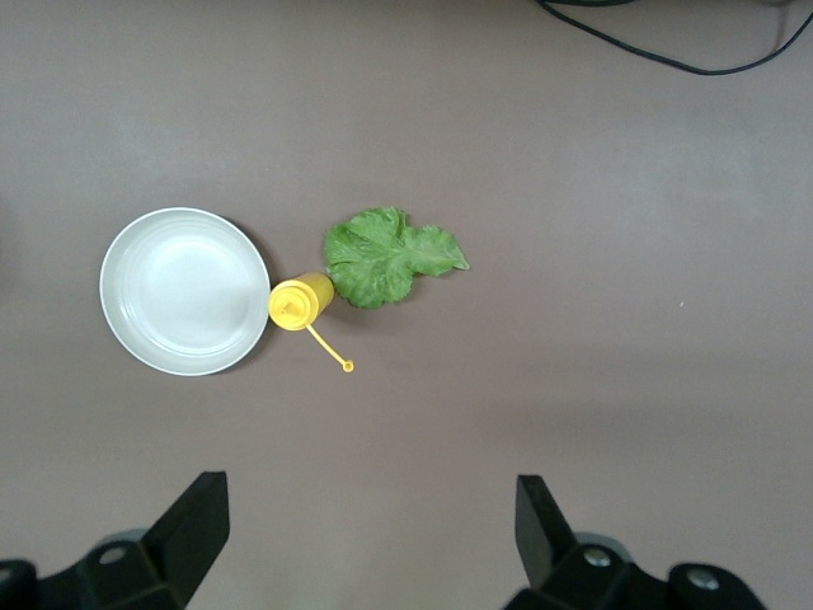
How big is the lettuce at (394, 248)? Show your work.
True size ~ 14.4 cm
Edges: (332, 279), (440, 227)
Apparent size = sqrt((440 - 332)**2 + (279 - 227)**2) = 120 px
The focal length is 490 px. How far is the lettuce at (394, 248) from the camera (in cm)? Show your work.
Depth = focal length * true size / apparent size = 490 * 14.4 / 120 = 58.8 cm
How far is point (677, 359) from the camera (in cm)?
62.5
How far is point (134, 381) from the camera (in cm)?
61.3
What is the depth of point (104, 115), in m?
0.564
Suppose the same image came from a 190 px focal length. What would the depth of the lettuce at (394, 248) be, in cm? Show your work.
Depth = focal length * true size / apparent size = 190 * 14.4 / 120 = 22.8 cm
